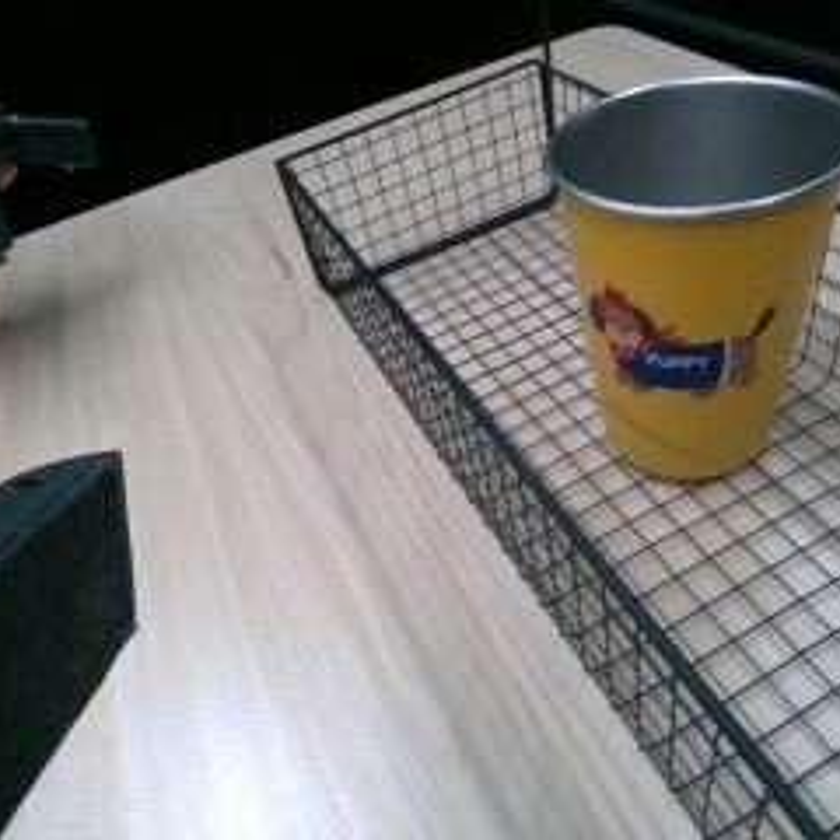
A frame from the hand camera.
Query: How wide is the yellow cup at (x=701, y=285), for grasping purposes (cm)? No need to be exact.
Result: approximately 8 centimetres
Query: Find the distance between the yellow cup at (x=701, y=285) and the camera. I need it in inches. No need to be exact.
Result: approximately 8 inches
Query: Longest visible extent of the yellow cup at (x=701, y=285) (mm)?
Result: approximately 121 millimetres
